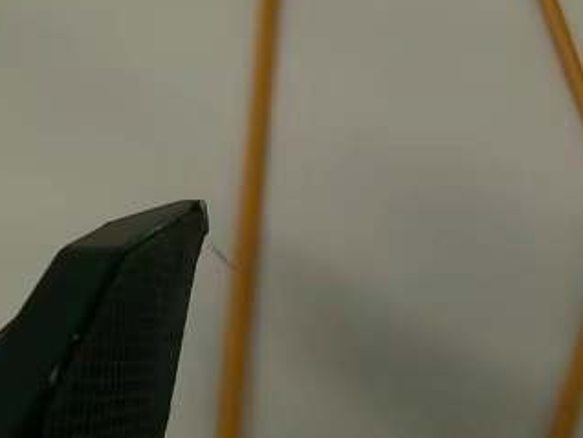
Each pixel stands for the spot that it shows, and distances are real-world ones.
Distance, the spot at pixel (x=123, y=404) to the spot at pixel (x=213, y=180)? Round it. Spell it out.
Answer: Eight centimetres
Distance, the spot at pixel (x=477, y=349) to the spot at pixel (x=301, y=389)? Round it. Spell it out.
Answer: Four centimetres
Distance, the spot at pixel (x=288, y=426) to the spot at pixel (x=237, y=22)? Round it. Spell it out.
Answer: Nine centimetres
